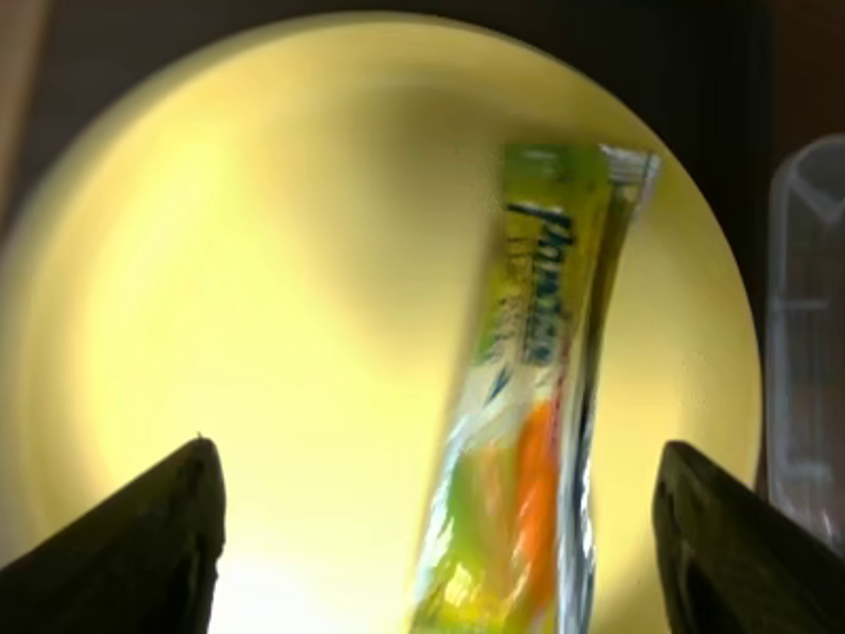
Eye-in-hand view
Prompt: Horizontal alignment with the yellow plate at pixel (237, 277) requires moving which way, left or right?
Response: Left.

Prompt: Tell me the along-axis distance from the gripper's tips to the yellow plate. Use m.
Response: 0.086 m.

